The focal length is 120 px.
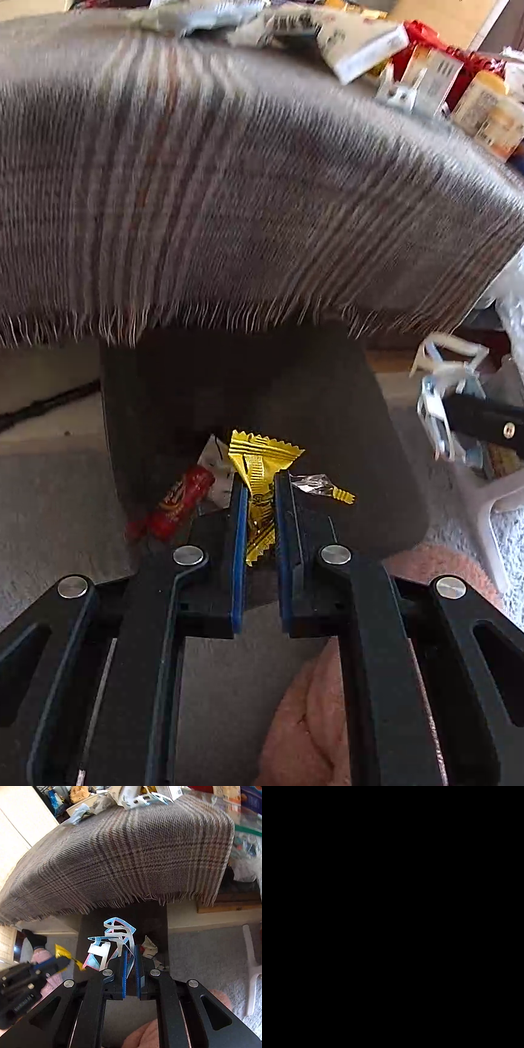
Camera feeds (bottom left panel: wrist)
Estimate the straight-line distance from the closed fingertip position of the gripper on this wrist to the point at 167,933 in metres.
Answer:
0.102

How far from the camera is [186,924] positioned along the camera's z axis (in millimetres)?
388

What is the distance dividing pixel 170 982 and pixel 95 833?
172mm

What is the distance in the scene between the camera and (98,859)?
0.144 m

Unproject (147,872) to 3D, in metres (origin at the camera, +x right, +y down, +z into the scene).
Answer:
(0.023, -0.062, 0.163)

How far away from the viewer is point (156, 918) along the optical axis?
0.224 meters

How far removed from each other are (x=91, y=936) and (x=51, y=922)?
454 millimetres

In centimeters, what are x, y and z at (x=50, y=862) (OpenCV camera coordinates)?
(-12.0, -8.3, 14.4)

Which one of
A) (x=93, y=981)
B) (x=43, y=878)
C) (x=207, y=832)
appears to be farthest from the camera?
(x=43, y=878)

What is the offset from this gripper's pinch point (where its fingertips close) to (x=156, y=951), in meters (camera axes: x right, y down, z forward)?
(0.044, 0.020, 0.070)

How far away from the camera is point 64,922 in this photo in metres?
0.412

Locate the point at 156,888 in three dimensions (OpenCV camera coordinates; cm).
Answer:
(4.2, -4.5, 19.2)

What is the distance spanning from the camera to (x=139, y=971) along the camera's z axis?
0.274 ft

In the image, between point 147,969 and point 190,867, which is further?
point 190,867

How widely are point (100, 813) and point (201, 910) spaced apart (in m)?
0.398

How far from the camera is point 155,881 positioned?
177 mm

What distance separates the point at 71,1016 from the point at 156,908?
0.705 feet

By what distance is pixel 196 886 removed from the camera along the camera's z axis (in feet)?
0.560

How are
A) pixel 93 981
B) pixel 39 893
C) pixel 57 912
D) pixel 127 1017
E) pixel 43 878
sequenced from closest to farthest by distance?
pixel 93 981, pixel 43 878, pixel 39 893, pixel 57 912, pixel 127 1017

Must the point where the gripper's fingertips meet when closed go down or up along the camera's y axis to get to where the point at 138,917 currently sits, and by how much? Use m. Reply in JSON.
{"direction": "up", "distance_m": 0.036}

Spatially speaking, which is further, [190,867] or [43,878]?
[43,878]

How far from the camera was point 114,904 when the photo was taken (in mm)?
246

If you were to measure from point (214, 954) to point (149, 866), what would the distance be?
37.7cm

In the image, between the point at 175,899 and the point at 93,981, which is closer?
the point at 93,981

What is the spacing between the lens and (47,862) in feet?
0.481

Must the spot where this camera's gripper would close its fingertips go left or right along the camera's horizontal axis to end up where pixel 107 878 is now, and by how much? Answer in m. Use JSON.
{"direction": "left", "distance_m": 0.035}

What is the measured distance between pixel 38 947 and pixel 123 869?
684mm
